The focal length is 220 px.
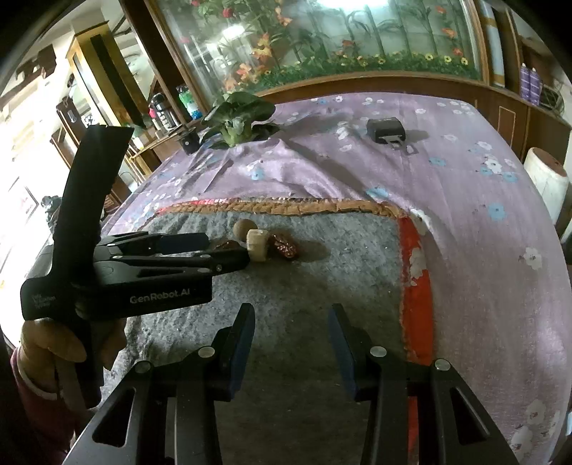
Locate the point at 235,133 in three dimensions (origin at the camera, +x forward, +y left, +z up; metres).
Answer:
(0.363, 0.100, 0.227)

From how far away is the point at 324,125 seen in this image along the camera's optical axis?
34.9cm

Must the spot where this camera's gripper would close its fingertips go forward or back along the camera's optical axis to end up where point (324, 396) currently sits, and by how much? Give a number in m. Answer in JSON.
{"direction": "back", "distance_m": 0.024}

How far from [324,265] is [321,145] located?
22.1cm

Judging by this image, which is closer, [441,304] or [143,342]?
[441,304]

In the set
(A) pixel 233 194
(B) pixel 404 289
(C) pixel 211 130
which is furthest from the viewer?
(C) pixel 211 130

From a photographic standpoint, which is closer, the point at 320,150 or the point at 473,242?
the point at 473,242

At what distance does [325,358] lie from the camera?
0.120 meters

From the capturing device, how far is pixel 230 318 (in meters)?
0.160

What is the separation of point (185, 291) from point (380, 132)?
290 millimetres

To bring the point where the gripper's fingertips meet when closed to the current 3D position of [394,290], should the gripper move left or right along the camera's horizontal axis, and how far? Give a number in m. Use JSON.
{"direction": "right", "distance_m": 0.066}

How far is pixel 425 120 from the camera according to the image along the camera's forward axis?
27.1cm

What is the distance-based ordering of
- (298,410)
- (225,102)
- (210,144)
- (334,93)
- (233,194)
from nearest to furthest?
(298,410) < (233,194) < (225,102) < (210,144) < (334,93)

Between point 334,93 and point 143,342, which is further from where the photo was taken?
point 334,93

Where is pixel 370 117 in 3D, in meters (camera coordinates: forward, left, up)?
(0.326, -0.150, 0.250)

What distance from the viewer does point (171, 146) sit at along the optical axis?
1.394m

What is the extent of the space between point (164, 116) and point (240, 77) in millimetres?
849

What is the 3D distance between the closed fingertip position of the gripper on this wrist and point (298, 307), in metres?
0.019

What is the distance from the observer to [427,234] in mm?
146

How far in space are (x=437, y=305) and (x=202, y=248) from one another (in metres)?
0.213

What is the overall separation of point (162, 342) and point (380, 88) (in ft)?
4.223

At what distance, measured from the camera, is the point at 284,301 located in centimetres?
15.4

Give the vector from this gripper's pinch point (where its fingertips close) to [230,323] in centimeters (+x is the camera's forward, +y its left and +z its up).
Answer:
(2.8, 4.5, -1.5)

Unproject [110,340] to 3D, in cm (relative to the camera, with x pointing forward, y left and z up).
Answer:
(11.2, 12.9, -6.2)

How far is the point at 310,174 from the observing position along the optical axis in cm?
23.0

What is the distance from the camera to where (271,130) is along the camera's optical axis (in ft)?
1.266

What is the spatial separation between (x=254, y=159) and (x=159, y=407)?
1.123ft
